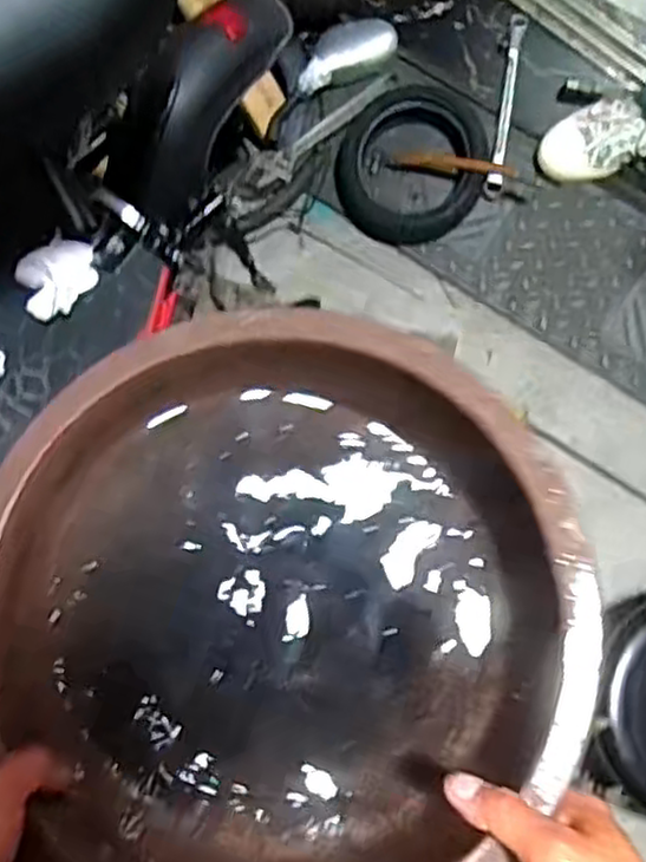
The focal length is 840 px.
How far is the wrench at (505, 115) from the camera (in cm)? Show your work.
Edges: (523, 15), (497, 197)
Physical size across the line of sight ≈ 29.6 cm
Size in the image = sqrt((523 - 497)^2 + (197 - 15)^2) = 184 px
Depth = focal length * physical size / size in the image = 840 * 29.6 / 184 = 135.1 cm
